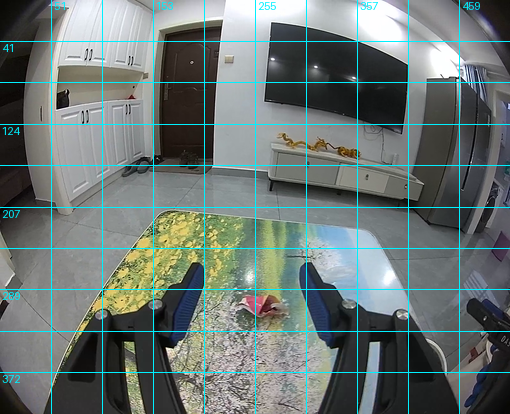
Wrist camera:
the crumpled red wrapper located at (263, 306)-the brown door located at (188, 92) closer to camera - the crumpled red wrapper
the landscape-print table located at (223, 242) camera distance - 0.41 metres
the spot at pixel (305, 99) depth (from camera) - 1.57 metres
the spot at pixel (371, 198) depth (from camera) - 1.94 metres
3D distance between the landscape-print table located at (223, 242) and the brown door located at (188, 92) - 2.57 metres
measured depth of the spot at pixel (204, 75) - 2.04 metres
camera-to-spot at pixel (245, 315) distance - 0.27 metres
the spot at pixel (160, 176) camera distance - 1.98 metres
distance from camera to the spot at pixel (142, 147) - 2.30 metres
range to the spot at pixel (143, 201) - 1.50 metres
